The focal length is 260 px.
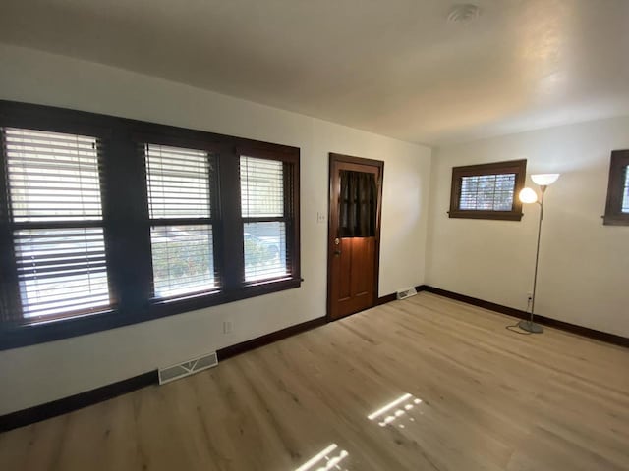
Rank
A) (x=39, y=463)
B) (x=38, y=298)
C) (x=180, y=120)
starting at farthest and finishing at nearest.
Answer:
(x=180, y=120) → (x=38, y=298) → (x=39, y=463)

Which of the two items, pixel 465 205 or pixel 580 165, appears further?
pixel 465 205

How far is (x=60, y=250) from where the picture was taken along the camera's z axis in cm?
189

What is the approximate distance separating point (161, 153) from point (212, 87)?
72 cm

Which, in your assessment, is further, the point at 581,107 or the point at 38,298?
the point at 581,107

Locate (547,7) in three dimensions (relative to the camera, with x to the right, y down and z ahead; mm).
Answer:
(1148, -1124, 1304)

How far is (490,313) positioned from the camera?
12.6 feet

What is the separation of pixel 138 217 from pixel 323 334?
7.54ft

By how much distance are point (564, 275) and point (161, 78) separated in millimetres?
4831

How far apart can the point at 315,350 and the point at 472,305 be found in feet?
9.12

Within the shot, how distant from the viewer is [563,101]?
2.50 meters

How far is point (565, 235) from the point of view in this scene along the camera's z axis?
10.7 ft

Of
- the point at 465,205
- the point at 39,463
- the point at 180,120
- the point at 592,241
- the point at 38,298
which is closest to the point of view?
the point at 39,463

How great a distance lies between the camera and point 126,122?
2025 millimetres

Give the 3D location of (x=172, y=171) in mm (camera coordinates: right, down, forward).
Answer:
(-1229, -557, 2293)

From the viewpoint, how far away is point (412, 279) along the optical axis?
15.1ft

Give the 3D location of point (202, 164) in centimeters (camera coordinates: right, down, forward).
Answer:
(-103, -66, 244)

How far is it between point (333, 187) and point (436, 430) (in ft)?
8.29

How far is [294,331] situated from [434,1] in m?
3.07

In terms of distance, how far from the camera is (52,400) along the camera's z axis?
1.92 m

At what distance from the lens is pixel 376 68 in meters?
1.90

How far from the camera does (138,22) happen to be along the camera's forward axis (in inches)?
57.1

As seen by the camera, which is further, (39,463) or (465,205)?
(465,205)
